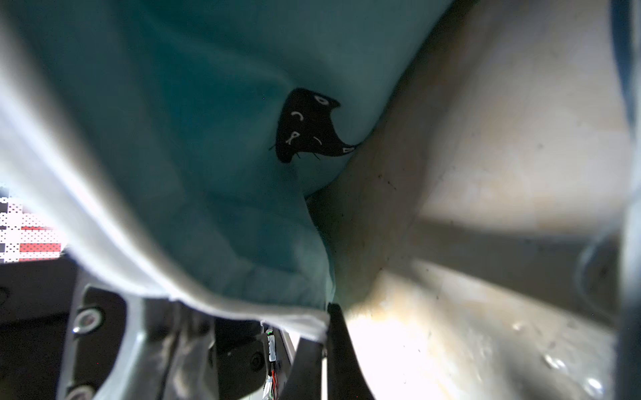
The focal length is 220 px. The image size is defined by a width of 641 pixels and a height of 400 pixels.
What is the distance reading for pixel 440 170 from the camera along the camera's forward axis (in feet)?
0.348

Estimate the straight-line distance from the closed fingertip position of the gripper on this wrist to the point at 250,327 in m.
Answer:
0.049

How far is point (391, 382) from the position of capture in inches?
5.06

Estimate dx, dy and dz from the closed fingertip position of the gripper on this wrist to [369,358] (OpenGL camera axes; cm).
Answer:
(3.2, -4.9, -5.4)

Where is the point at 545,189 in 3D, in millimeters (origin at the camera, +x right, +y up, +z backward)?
(69, 2, -69)

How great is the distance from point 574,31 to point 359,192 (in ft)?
0.405

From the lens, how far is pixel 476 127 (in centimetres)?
8.8

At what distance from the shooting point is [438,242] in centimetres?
10.6

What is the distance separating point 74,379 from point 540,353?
0.476 feet

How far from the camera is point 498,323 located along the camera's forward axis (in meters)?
0.081

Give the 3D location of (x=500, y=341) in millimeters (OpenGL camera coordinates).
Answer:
(65, -48, -80)

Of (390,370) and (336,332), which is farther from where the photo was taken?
(390,370)

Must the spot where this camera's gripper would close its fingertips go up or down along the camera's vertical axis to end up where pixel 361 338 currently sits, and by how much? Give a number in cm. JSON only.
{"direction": "down", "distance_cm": 4.2}

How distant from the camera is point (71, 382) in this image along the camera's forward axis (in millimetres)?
69

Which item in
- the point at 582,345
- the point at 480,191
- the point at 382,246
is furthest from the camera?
the point at 382,246

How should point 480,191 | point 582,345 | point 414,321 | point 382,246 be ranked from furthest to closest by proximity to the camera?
point 382,246
point 414,321
point 480,191
point 582,345

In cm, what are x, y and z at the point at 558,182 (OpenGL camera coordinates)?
(7.0, 0.4, -6.6)

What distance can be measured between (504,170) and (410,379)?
0.106 meters

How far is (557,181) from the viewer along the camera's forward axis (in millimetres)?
66

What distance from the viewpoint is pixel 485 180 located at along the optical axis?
86 millimetres

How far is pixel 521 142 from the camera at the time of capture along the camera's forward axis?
7.4 cm

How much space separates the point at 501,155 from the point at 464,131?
0.71 inches

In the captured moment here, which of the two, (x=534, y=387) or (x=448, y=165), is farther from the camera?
(x=448, y=165)

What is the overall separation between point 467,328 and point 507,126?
0.244 feet

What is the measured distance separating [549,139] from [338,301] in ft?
0.554

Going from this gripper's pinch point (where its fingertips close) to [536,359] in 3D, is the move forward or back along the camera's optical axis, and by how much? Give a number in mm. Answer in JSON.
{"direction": "back", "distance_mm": 25}
